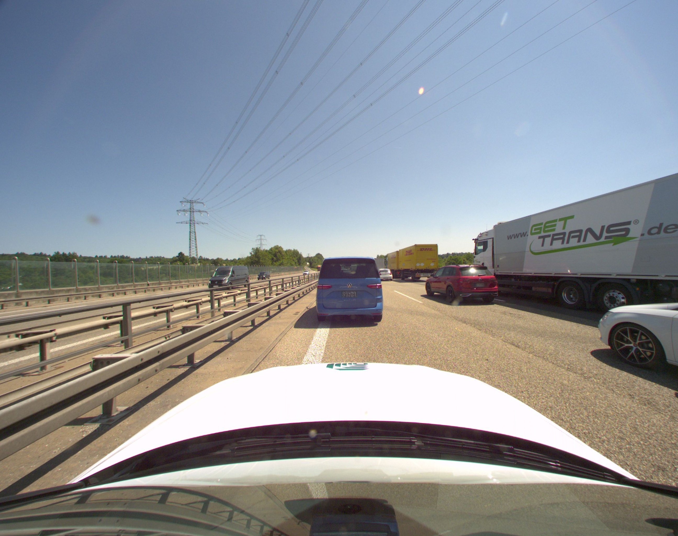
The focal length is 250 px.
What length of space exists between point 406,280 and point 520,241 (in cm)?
2072

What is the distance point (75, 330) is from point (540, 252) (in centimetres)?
1366

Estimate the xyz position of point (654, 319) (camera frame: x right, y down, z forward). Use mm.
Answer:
(4368, 735, 3564)

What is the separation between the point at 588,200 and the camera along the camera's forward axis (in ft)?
26.5

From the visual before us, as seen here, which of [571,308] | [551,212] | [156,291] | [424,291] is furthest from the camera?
[156,291]

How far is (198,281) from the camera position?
136 feet

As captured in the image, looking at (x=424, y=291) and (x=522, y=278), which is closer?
(x=522, y=278)

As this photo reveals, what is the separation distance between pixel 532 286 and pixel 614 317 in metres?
7.45

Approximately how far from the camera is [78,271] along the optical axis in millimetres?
22801

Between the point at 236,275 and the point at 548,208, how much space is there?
26.9 m

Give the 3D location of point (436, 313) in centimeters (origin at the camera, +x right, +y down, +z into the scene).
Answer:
(305, 153, 838)

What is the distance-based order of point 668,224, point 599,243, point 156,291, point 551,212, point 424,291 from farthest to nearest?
point 156,291 > point 424,291 > point 551,212 > point 599,243 > point 668,224

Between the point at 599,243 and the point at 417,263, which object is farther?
the point at 417,263

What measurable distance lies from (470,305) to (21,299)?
2847cm

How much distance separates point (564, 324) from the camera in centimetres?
652

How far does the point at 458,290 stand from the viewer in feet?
34.0

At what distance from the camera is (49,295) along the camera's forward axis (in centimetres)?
2036

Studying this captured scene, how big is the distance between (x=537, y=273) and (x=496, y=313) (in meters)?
3.63

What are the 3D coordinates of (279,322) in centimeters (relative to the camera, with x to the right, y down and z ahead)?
(-175, 150, 694)

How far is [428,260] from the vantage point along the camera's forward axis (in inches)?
1083

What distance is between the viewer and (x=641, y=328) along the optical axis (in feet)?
12.2

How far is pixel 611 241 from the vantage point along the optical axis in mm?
7455

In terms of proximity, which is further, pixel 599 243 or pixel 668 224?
pixel 599 243
